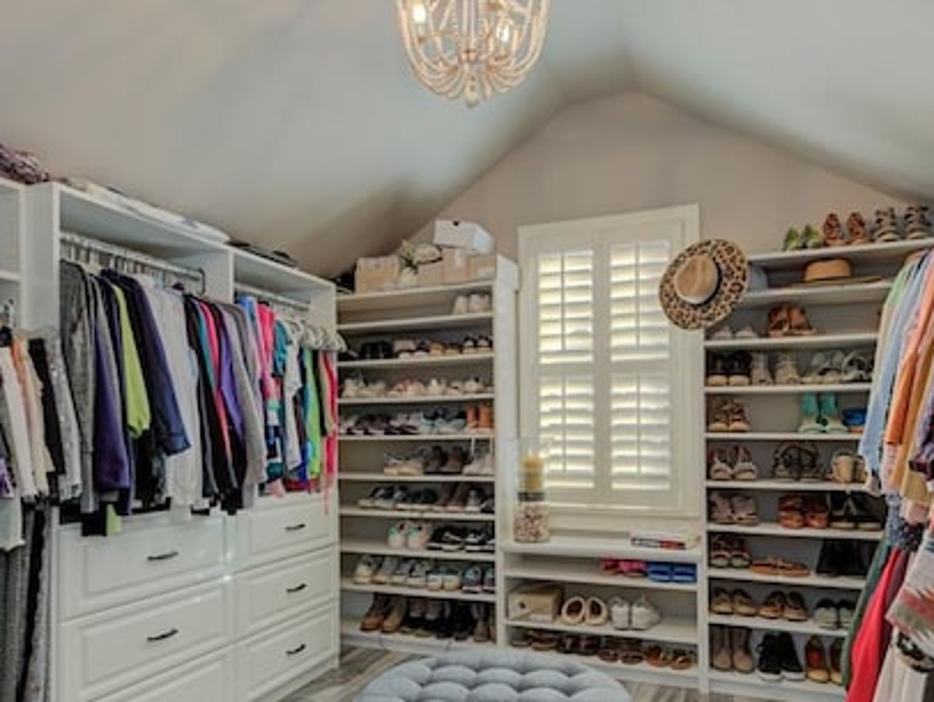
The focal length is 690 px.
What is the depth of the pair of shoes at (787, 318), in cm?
319.5
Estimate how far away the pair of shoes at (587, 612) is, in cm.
346.5
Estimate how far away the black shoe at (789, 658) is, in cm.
314.3
